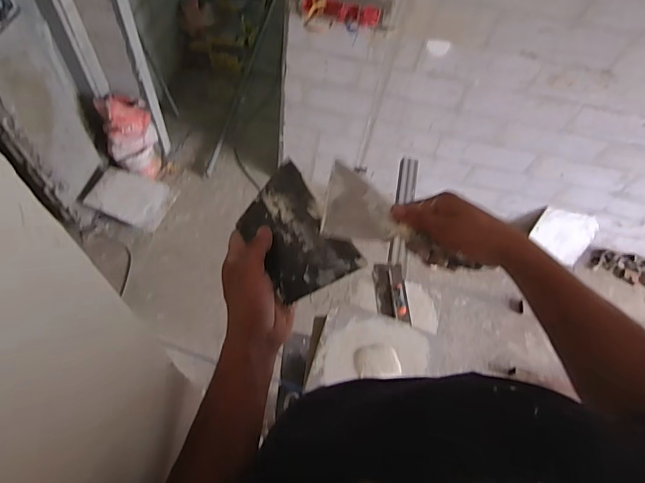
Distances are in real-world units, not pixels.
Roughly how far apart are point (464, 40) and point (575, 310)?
2108mm

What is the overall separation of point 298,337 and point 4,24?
2076mm

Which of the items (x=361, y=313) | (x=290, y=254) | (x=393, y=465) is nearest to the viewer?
(x=393, y=465)

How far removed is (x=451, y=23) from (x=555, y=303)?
205.1 cm

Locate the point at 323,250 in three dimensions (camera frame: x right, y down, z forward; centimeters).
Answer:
(0.0, 1.0, 43.5)

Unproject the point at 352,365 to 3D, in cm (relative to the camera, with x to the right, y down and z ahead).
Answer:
(10.6, 45.3, 154.8)

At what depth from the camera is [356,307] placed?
1682 millimetres

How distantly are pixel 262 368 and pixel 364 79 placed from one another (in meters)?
2.345

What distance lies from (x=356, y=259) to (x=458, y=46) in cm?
216.5

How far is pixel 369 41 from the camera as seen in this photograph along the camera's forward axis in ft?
7.356

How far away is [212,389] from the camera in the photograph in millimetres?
424

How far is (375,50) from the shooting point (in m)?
2.291

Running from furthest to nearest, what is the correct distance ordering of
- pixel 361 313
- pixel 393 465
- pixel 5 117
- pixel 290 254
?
pixel 5 117, pixel 361 313, pixel 290 254, pixel 393 465

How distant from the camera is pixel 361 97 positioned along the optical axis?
2607 millimetres

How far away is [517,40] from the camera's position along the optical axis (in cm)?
215.1

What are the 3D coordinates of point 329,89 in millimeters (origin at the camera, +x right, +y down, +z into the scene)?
(36, -948, 2631)

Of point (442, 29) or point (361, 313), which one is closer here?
point (361, 313)

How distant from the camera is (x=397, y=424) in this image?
0.394 m

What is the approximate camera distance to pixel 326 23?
2199 millimetres

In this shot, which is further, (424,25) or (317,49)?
(317,49)

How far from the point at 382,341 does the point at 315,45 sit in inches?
65.81

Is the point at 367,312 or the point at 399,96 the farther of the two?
the point at 399,96

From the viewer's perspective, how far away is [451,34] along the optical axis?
2156 millimetres
